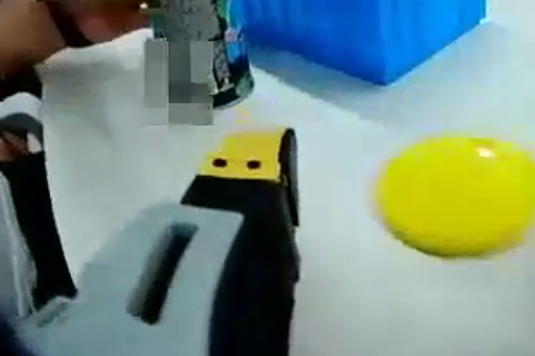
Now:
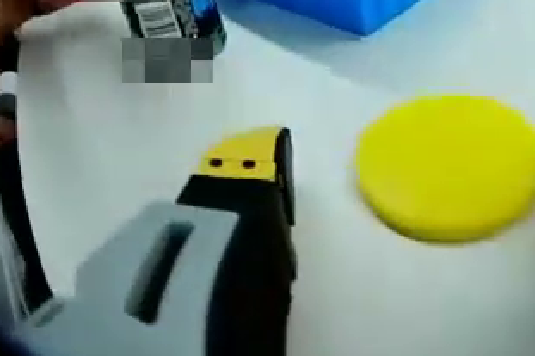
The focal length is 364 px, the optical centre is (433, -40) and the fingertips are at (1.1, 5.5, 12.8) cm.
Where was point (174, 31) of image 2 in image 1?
[208, 75]
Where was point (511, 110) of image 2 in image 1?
[520, 148]
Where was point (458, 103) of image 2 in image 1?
[472, 142]
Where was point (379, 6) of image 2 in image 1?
[397, 58]
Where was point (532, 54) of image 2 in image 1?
out of view
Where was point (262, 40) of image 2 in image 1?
[288, 86]
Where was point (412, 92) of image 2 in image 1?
[428, 133]
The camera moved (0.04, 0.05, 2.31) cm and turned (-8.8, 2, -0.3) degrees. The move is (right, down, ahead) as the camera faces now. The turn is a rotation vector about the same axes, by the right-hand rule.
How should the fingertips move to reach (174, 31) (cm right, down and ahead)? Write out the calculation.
Match in image 1: (208, 75)
Lens distortion: too large to triangulate
Estimated depth: about 16.6 cm
Right of the camera: about -14.8 cm
Down from the camera: about 4.1 cm
Offset = (right, down, depth) - fingertips = (-14.8, 4.1, 16.6) - (1.1, 5.5, 12.8) = (-15.9, -1.4, 3.8) cm
Would the fingertips close on that exact spot? no
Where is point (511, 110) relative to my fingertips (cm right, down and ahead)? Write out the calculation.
Match in image 1: (520, 148)
Lens distortion: too large to triangulate
Estimated depth: about 13.9 cm
Right of the camera: about 3.3 cm
Down from the camera: about 6.2 cm
Offset = (right, down, depth) - fingertips = (3.3, 6.2, 13.9) - (1.1, 5.5, 12.8) = (2.2, 0.7, 1.1) cm
Would the fingertips close on that exact spot? maybe
